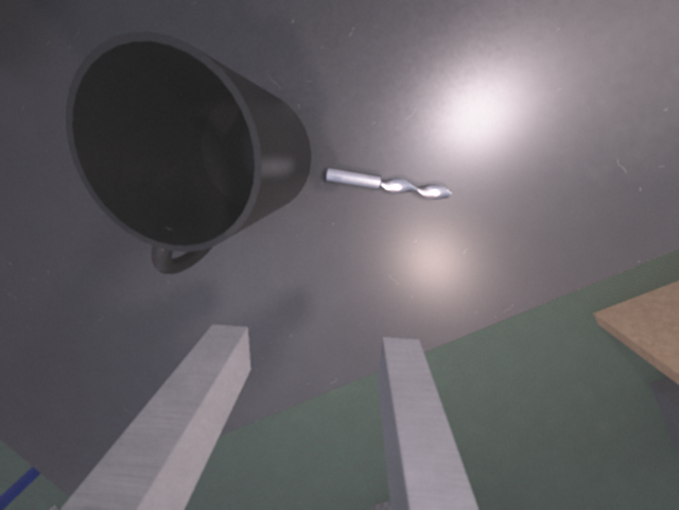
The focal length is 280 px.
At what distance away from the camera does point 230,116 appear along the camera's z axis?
0.20 metres

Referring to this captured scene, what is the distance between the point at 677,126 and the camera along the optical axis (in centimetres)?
18.1

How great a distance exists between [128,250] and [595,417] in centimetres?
194.5

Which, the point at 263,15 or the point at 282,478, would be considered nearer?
the point at 263,15

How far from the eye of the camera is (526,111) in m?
0.19

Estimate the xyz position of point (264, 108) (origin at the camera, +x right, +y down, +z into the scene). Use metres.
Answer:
(-0.035, -0.068, 0.131)

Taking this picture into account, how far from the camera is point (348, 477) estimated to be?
65.97 inches

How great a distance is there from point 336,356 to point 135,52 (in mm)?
251

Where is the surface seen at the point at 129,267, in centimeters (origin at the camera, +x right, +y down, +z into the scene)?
(-19.5, 1.1, 26.2)

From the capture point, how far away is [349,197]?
8.60 inches

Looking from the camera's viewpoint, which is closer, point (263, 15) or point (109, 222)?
point (263, 15)

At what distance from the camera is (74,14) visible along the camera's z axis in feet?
0.65

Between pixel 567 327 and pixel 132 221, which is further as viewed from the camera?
pixel 567 327

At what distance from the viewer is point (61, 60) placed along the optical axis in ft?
0.68

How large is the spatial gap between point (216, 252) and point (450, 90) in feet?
0.72

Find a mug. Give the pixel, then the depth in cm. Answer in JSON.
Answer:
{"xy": [180, 145], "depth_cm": 19.1}

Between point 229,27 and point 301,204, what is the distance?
12.6cm

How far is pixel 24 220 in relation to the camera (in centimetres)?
25.8
